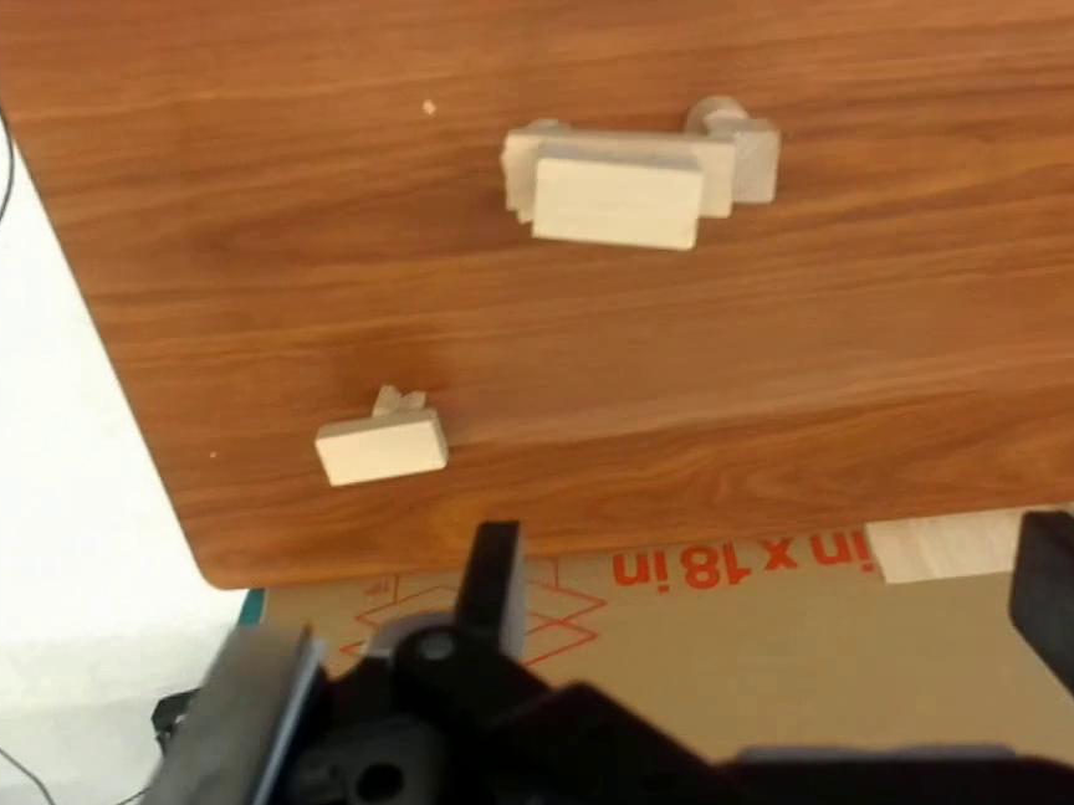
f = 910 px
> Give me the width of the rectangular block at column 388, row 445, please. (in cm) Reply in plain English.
The breadth of the rectangular block at column 388, row 445 is about 3.1 cm.
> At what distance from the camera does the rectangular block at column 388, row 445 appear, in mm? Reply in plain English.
The camera is separated from the rectangular block at column 388, row 445 by 448 mm.
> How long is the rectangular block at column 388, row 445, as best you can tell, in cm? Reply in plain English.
The overall length of the rectangular block at column 388, row 445 works out to 6.2 cm.
